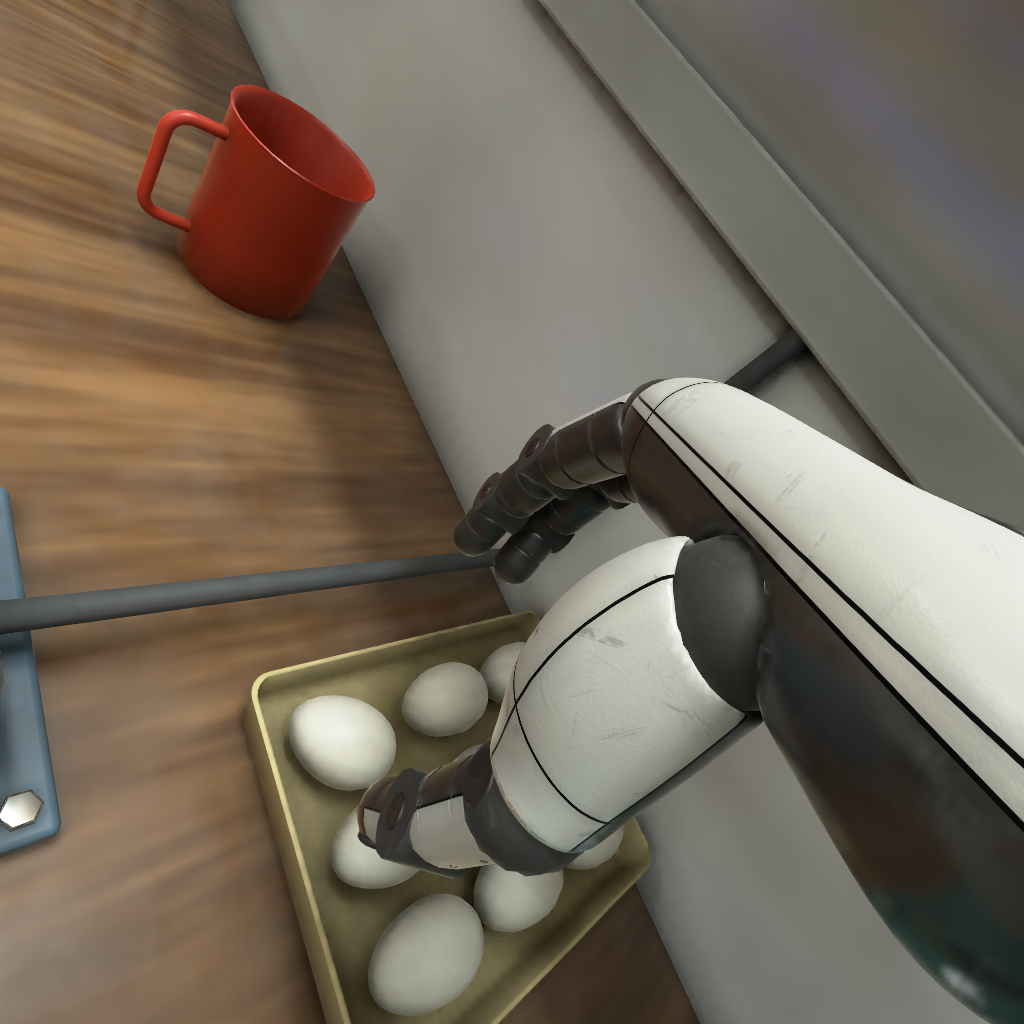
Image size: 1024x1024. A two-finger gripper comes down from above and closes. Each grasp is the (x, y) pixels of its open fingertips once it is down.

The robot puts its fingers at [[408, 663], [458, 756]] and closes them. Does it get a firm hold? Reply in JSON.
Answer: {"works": true}

